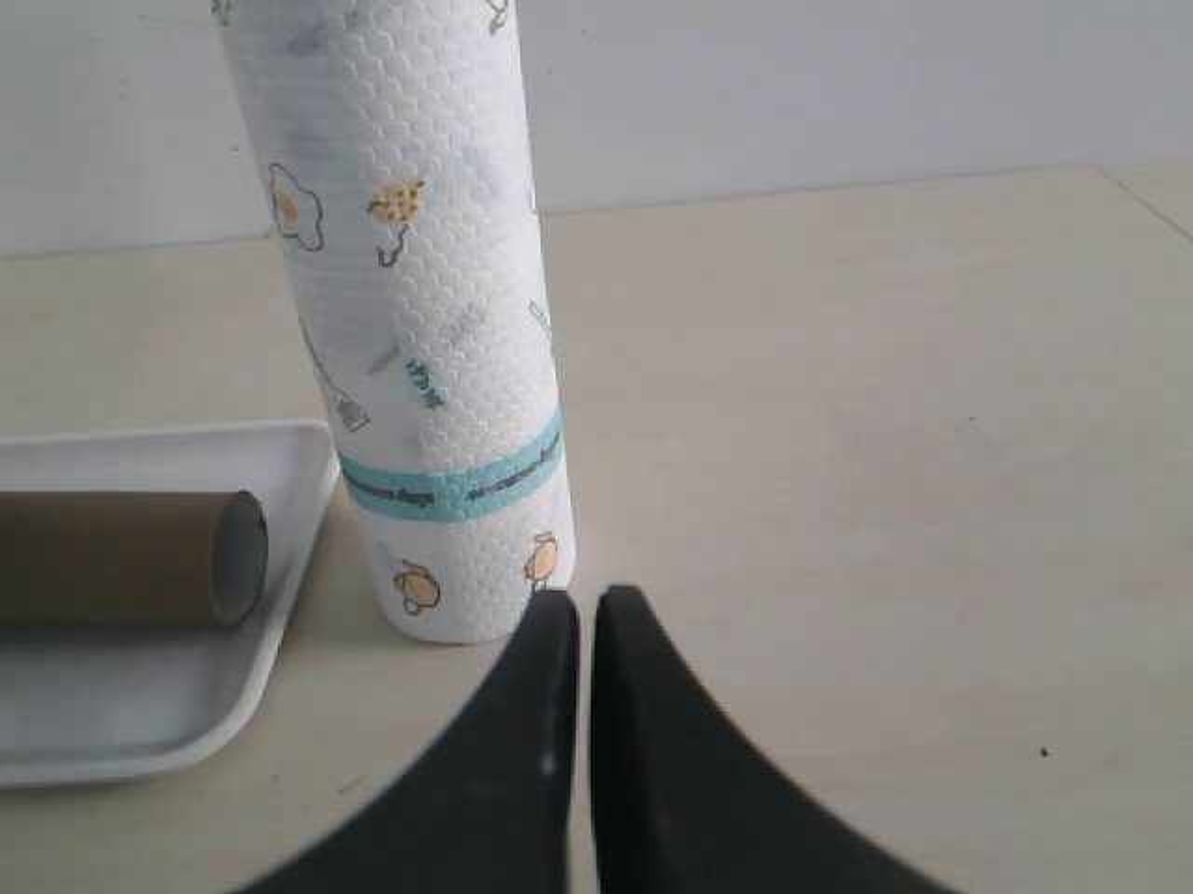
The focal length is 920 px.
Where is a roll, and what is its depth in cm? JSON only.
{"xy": [420, 315], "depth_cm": 27.0}
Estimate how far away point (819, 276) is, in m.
0.567
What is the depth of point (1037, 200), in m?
0.629
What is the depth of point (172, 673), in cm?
34.8
